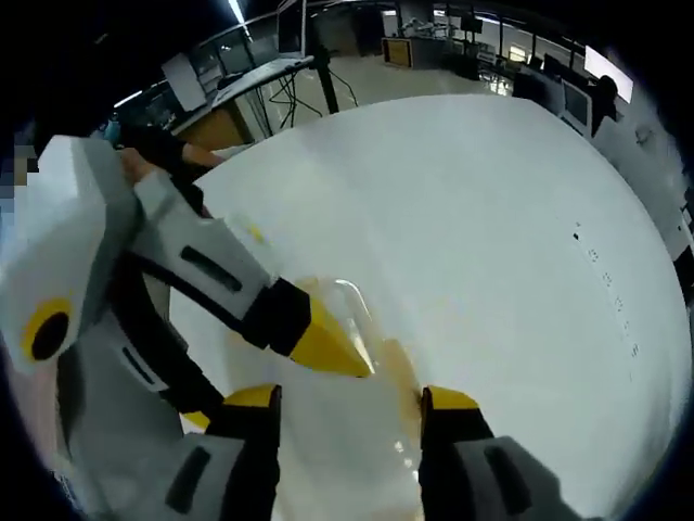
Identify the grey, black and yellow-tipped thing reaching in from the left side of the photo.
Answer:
It is a robotic gripper with yellow-tipped fingers.
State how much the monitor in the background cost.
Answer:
Can't tell from the photo.
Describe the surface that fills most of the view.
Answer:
It is a smooth, plain white tabletop.
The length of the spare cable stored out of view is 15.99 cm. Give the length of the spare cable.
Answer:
15.99 cm
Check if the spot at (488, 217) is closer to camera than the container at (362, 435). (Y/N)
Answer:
N
